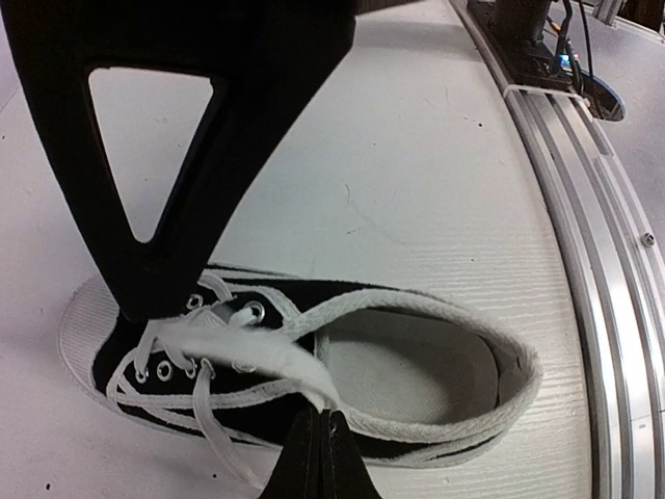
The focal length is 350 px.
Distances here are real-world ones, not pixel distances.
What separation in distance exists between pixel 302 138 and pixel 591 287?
237mm

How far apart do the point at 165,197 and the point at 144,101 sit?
0.15 m

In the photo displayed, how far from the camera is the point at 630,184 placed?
217mm

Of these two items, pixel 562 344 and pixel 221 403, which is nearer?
pixel 221 403

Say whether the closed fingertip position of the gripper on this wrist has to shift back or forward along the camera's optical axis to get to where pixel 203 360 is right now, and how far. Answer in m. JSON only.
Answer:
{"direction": "forward", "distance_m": 0.026}

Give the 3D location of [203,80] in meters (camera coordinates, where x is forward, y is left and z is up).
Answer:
(0.330, 0.126, 0.170)

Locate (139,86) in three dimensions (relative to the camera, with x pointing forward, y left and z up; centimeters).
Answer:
(34.1, 21.0, 17.9)

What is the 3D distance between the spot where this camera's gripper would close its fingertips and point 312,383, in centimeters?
1.3

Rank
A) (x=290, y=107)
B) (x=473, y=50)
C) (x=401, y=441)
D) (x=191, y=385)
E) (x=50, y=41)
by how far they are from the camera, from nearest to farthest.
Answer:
(x=50, y=41), (x=290, y=107), (x=401, y=441), (x=191, y=385), (x=473, y=50)

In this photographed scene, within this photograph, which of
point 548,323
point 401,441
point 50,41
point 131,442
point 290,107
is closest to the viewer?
point 50,41

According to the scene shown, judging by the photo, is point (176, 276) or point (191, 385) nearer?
point (176, 276)

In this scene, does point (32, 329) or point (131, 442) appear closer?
point (131, 442)

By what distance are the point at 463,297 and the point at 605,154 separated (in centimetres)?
20.0

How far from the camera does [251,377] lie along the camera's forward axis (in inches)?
4.27

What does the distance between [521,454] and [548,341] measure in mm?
69

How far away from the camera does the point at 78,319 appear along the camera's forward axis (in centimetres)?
16.0

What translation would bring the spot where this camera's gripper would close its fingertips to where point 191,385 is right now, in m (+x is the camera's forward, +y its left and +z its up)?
(0.030, 0.052, -0.003)

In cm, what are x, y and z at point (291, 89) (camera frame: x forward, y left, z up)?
(6.3, 0.6, 2.9)

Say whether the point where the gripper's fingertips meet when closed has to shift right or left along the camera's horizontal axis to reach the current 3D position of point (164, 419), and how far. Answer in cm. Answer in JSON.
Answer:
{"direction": "left", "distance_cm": 6.7}

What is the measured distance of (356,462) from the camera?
0.214 feet

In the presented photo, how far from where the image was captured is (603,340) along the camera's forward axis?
164mm

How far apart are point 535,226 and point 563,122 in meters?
0.13

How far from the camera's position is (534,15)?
27.6cm

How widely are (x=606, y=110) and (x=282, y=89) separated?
0.38 meters

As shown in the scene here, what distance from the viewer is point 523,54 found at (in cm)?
29.7

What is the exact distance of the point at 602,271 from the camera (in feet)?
0.61

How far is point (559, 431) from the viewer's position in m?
0.15
